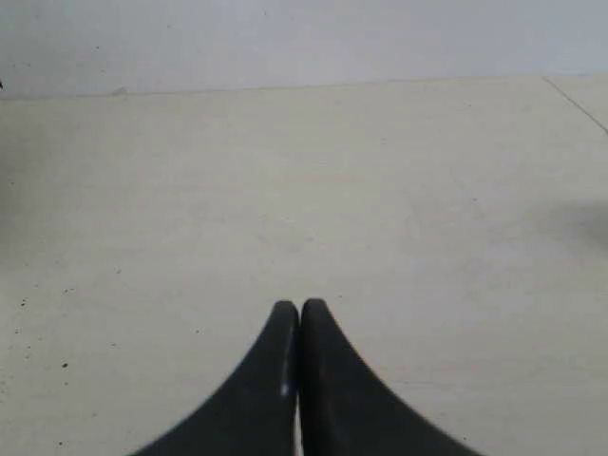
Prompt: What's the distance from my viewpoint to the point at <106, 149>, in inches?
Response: about 22.2 inches

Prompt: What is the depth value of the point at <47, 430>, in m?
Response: about 0.288 meters

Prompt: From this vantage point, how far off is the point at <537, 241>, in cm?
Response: about 41.5 centimeters

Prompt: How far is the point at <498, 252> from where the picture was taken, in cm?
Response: about 40.6 centimeters

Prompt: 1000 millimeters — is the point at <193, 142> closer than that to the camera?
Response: yes

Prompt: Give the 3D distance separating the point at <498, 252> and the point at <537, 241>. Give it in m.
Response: about 0.040 meters

